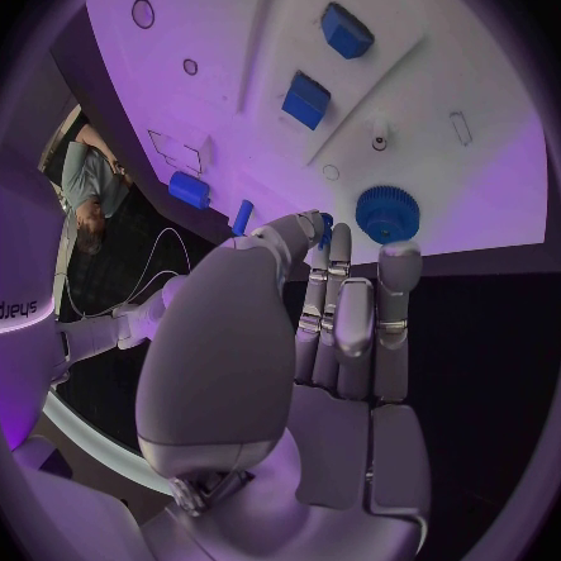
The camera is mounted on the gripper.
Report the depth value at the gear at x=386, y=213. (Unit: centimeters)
12.1 centimeters from the camera.
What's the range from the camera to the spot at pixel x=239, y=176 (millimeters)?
Roughly 188 millimeters from the viewpoint.
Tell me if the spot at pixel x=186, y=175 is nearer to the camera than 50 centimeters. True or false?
True.
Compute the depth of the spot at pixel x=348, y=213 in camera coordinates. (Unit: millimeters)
Depth: 172 millimeters.
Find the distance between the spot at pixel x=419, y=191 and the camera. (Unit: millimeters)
About 100 millimeters from the camera.
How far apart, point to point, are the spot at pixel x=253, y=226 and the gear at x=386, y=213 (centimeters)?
About 20.4 centimeters, straight-line.
